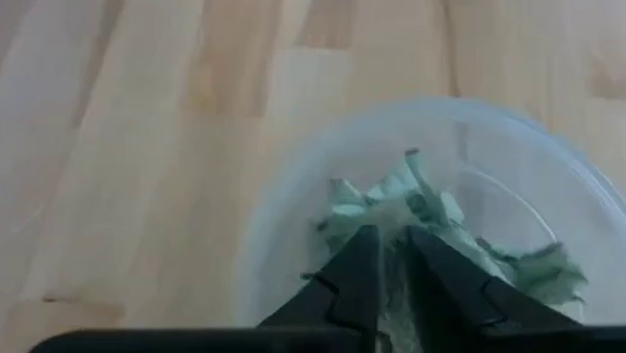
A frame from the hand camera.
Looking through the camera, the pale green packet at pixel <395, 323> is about ten centimetres away.
